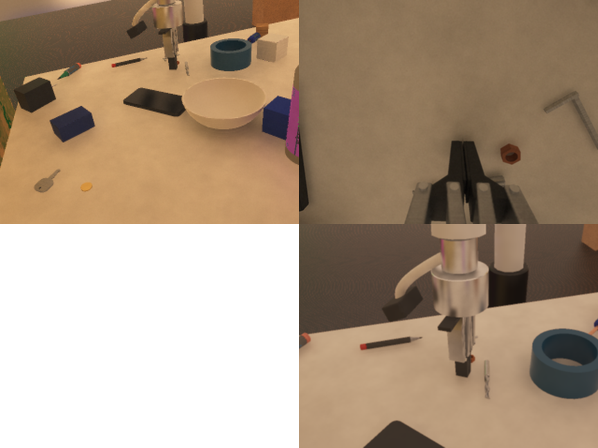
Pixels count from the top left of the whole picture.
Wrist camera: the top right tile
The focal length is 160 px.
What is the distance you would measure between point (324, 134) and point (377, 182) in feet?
0.200

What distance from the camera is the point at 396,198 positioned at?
0.154 meters

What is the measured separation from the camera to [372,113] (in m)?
0.116

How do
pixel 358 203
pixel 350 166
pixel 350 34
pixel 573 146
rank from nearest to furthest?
pixel 350 34 < pixel 573 146 < pixel 350 166 < pixel 358 203

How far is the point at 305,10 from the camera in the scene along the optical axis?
9.0 centimetres

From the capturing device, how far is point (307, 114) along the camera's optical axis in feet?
0.393

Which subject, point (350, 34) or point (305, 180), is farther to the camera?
point (305, 180)

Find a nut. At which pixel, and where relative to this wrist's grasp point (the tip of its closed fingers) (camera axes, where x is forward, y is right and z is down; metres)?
(512, 157), offset (-0.001, 0.038, 0.005)

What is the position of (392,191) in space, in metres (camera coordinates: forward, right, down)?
(0.150, -0.053, 0.075)

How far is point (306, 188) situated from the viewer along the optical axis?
0.153 m

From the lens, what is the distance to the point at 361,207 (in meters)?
0.164

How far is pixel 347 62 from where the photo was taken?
0.331 ft

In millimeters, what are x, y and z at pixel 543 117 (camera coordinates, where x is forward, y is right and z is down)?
(108, 65, 3)

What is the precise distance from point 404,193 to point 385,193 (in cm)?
1.9

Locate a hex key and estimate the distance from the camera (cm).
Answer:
[580,111], 10.1 cm

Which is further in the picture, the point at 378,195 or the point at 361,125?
the point at 378,195

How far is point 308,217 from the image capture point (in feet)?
0.585

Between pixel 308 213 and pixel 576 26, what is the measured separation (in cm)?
28.8

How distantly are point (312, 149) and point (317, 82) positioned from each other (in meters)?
0.064
